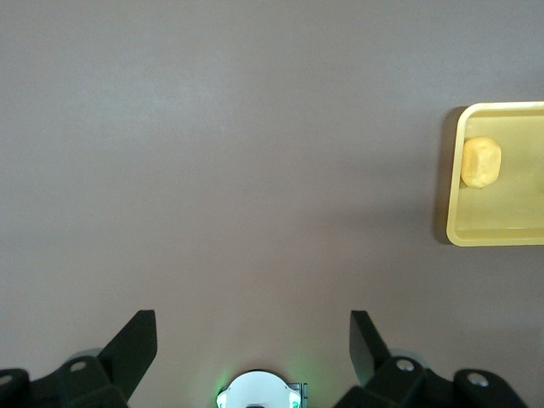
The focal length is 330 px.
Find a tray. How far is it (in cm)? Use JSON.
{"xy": [450, 212], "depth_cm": 61.3}
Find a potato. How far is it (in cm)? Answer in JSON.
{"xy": [481, 162], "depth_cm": 58.1}
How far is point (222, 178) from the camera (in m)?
0.628
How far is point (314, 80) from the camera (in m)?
0.583
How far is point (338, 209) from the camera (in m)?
0.635
